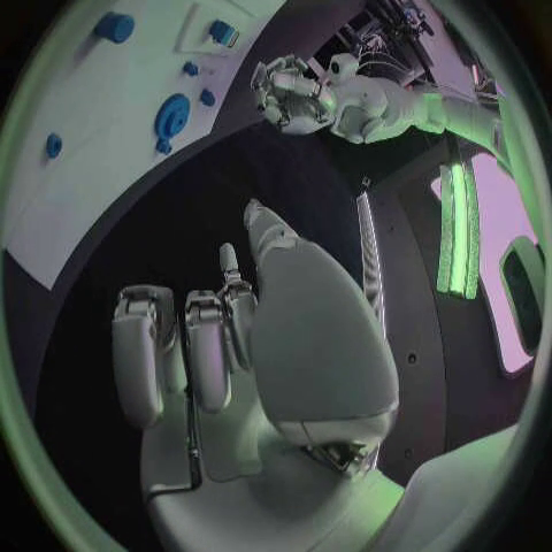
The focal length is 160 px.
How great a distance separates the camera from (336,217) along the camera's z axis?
1591mm

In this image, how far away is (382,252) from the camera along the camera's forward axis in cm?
162.5

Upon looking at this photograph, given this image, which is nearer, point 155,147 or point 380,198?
point 155,147

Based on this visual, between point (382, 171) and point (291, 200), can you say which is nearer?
point (291, 200)

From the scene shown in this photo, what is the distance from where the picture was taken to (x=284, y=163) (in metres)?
1.232

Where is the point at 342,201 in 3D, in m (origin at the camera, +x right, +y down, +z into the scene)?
(0.942, -0.792, 1.867)

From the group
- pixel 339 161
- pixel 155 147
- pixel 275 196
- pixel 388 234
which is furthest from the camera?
pixel 339 161

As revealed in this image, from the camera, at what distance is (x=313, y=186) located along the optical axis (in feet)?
4.748

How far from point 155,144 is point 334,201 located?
1857 millimetres

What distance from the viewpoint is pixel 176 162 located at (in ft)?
0.852

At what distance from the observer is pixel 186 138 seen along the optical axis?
0.232 m

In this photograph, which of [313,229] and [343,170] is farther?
[343,170]

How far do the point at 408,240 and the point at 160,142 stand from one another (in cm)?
212.6

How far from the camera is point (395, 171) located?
1865 millimetres

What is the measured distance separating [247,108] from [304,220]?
89.0cm

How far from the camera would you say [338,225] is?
5.172 feet

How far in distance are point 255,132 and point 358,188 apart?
2.150 metres

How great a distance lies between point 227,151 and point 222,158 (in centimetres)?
8.1

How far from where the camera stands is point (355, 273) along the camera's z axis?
1.546 metres

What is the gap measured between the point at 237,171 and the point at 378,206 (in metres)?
2.164

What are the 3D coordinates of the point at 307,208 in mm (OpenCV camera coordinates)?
(308, -460, 1265)

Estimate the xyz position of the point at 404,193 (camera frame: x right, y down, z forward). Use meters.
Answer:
(1.858, -0.920, 1.593)

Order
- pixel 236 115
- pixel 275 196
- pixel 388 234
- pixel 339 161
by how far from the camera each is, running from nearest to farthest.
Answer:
pixel 236 115, pixel 275 196, pixel 388 234, pixel 339 161
